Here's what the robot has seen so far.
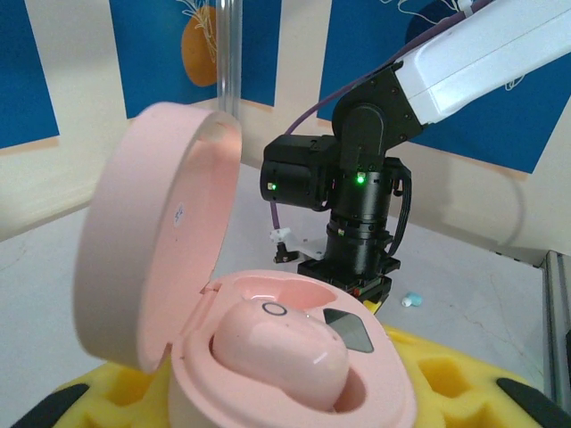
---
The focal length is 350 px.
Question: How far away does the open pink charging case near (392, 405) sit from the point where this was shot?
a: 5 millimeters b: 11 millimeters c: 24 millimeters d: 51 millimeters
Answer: d

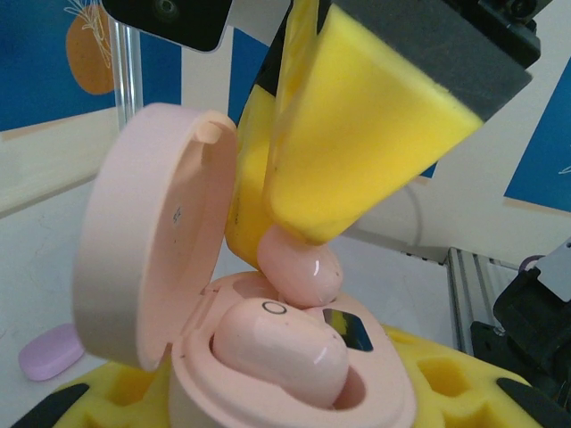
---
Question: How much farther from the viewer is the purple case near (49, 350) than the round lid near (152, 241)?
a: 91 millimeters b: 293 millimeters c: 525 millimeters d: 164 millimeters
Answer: b

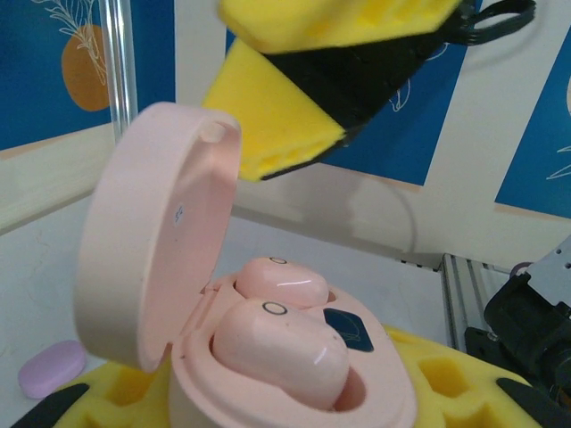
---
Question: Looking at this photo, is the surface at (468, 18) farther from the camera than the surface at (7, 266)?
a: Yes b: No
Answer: b

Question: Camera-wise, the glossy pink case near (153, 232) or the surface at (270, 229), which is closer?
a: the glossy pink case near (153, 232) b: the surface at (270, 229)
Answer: a

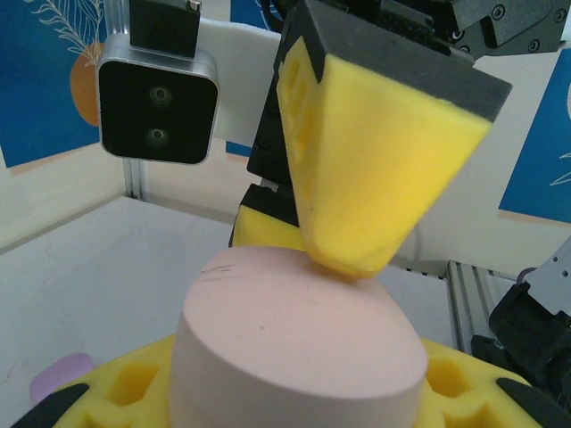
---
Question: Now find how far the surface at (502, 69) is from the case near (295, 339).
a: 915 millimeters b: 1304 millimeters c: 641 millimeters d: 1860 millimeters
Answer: c

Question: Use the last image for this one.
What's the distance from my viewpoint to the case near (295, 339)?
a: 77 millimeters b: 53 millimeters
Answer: b

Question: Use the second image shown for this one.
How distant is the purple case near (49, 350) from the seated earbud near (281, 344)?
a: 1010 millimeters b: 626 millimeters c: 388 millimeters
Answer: c

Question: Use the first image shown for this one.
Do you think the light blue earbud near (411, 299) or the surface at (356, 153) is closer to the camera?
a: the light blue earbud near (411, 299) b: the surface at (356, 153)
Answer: b

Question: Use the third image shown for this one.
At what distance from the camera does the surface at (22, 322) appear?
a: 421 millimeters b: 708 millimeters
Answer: a

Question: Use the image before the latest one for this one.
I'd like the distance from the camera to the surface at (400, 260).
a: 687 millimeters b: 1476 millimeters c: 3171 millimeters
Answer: a

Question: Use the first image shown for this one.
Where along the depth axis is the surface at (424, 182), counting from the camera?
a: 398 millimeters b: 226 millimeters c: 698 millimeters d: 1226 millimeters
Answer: c

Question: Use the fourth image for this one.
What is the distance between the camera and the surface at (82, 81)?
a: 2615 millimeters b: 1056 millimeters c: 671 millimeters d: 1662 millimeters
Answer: c

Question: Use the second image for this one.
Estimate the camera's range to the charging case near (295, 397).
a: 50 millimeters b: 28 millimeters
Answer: a

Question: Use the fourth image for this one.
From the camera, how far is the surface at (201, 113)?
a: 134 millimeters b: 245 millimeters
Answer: a

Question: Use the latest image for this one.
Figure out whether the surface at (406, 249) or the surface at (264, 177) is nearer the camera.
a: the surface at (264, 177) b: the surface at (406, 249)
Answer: a

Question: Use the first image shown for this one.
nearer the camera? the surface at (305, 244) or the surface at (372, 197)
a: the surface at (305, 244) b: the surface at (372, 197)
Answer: b

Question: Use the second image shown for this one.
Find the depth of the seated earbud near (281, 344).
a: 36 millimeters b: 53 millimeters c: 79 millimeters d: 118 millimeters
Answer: b

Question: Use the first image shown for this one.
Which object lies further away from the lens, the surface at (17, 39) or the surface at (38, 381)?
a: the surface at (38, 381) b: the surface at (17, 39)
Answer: b

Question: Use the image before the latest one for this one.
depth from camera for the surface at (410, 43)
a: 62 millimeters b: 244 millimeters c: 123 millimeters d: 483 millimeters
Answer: c

